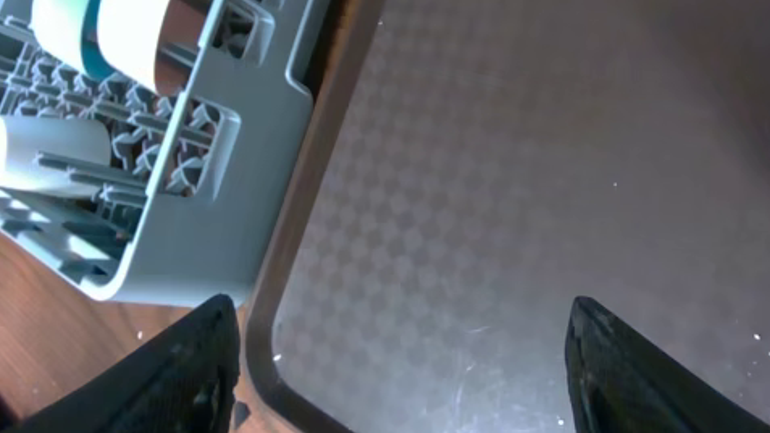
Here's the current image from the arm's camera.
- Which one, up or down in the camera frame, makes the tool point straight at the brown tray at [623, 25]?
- Judging by the wrist camera, the tool tip reaches alignment with the brown tray at [623, 25] by moving up.
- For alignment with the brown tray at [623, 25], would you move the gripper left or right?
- From the hand's current position, the brown tray at [623, 25] is to the right.
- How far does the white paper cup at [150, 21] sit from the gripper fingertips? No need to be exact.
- The white paper cup at [150, 21] lies roughly 32 centimetres from the fingertips.
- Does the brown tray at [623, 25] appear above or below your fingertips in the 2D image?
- The brown tray at [623, 25] appears above the fingertips in the 2D image.
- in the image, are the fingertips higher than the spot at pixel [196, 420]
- Yes.
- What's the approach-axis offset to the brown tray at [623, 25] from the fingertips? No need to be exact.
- Projected onto the approach axis, the distance from the fingertips to the brown tray at [623, 25] comes to 22 centimetres.
